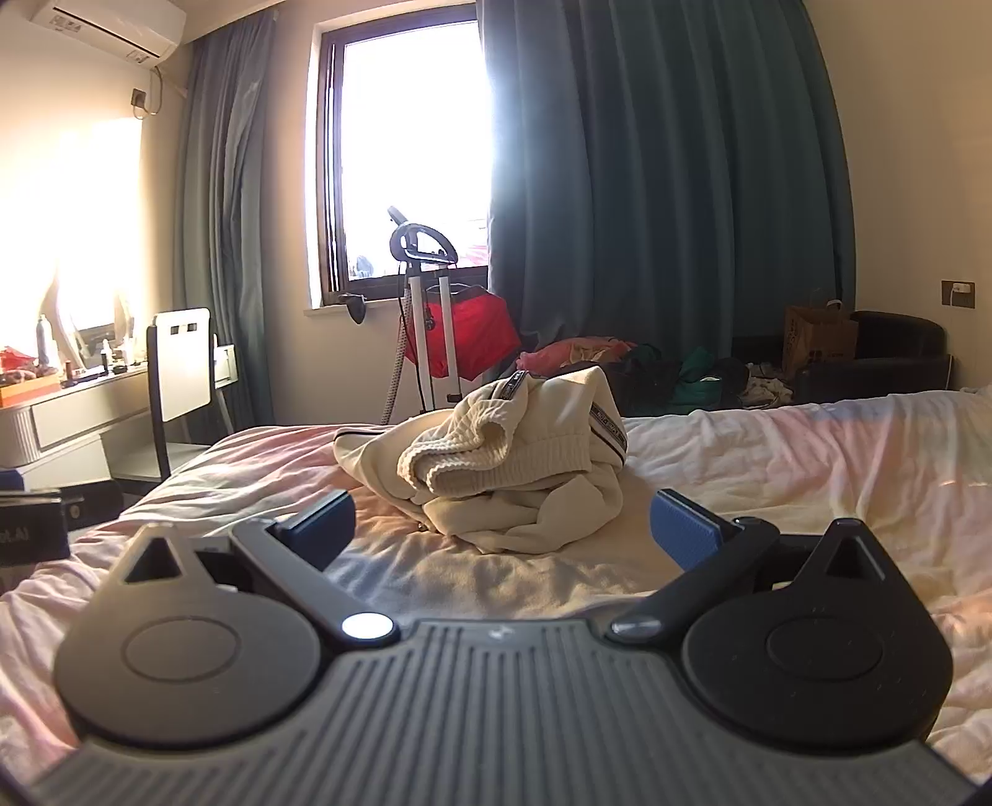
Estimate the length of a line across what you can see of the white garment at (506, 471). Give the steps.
Physical size: about 28.9 cm
Endpoints: (398, 507), (625, 432)
Size in pixels = sqrt((625 - 398)^2 + (507 - 432)^2) = 239 px
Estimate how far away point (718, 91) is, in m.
1.49
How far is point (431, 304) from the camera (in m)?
1.42
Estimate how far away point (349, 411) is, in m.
1.91
